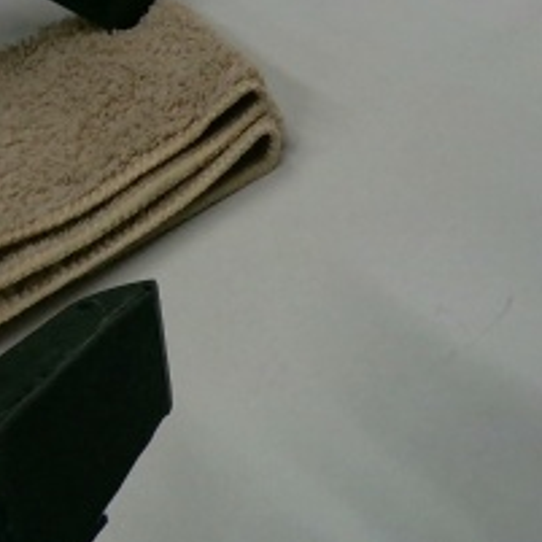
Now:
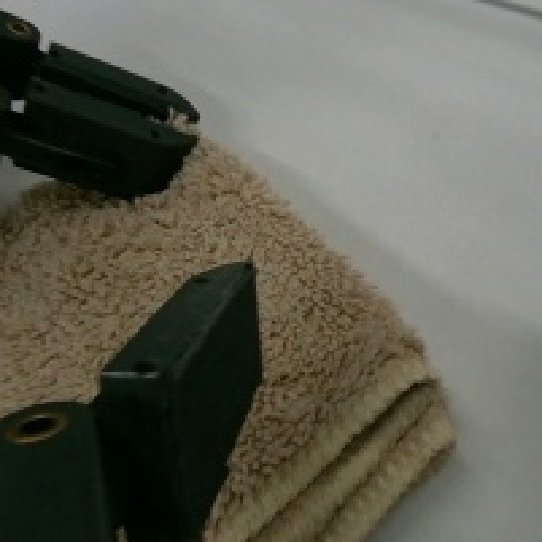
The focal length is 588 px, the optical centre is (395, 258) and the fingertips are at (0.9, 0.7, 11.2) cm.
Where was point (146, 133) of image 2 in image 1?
out of view
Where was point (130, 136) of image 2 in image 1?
out of view
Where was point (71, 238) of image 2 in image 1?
[67, 50]
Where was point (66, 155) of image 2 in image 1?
out of view
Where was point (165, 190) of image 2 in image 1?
[135, 26]
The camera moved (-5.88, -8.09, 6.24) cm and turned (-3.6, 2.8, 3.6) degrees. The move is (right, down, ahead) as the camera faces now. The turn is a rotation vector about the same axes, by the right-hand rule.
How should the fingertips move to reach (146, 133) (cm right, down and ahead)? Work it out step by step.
Same point in image 1: out of view, so can't triangulate
Depth: about 14.7 cm
Right of the camera = (x - centre x) * depth / focal length = (146 - 395) * 14.7 / 588 = -6.2 cm
Down from the camera = (y - centre y) * depth / focal length = (133 - 258) * 14.7 / 588 = -3.1 cm
Offset = (right, down, depth) - fingertips = (-6.2, -3.1, 14.7) - (0.9, 0.7, 11.2) = (-7.1, -3.8, 3.5) cm
Between the fingers? no
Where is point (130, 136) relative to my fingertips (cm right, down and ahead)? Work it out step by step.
Same point in image 1: out of view, so can't triangulate
Depth: about 14.5 cm
Right of the camera = (x - centre x) * depth / focal length = (130 - 395) * 14.5 / 588 = -6.5 cm
Down from the camera = (y - centre y) * depth / focal length = (136 - 258) * 14.5 / 588 = -3.0 cm
Offset = (right, down, depth) - fingertips = (-6.5, -3.0, 14.5) - (0.9, 0.7, 11.2) = (-7.4, -3.7, 3.3) cm
Between the fingers? no
